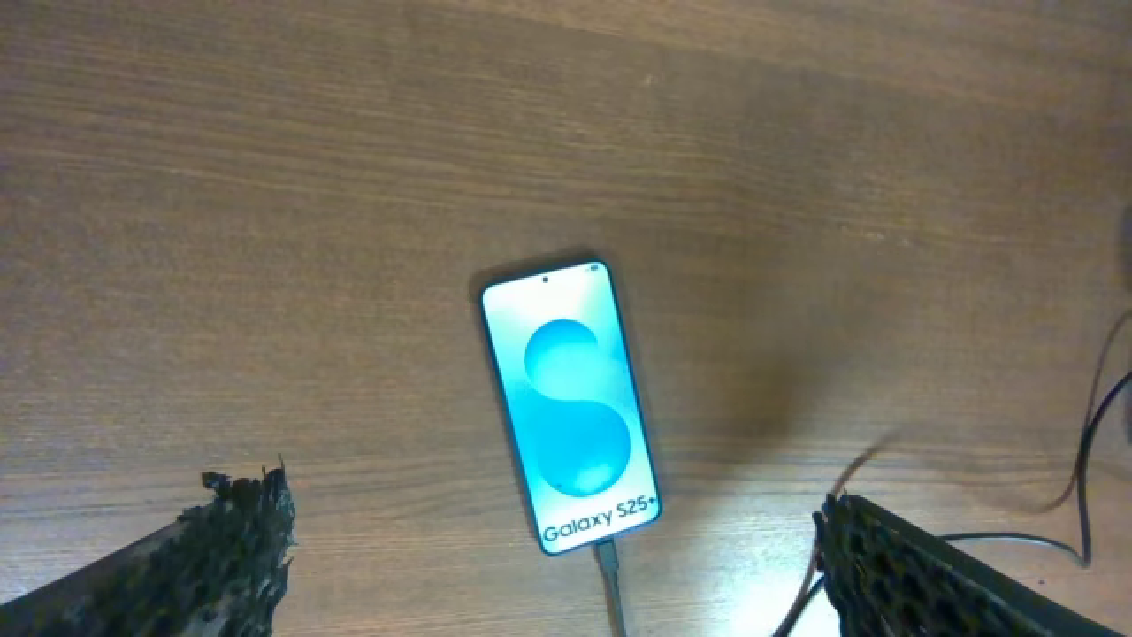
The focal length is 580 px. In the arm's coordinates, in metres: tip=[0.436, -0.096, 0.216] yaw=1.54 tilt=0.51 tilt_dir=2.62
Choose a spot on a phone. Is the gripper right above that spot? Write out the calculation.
Phone: at (552, 317)
Where the gripper would land: (459, 375)
Offset right in the image: about 0.049 m
Offset up in the image: about 0.033 m
Image right, in the arm's axes = (cos(yaw), sin(yaw)) = (cos(1.54), sin(1.54)) = (0.031, 1.000)
Image up, in the arm's axes = (-sin(yaw), cos(yaw)) = (-1.000, 0.031)
Move = offset right * image right + offset up * image up = 0.049 * (0.031, 1.000) + 0.033 * (-1.000, 0.031) = (-0.031, 0.050) m
New position = tip + move = (0.436, -0.096) + (-0.031, 0.050) = (0.405, -0.046) m
Distance to move = sqrt((-0.031)^2 + 0.050^2) = 0.059 m
Lined up (within 0.02 m)? 0.059 >= 0.02, so no
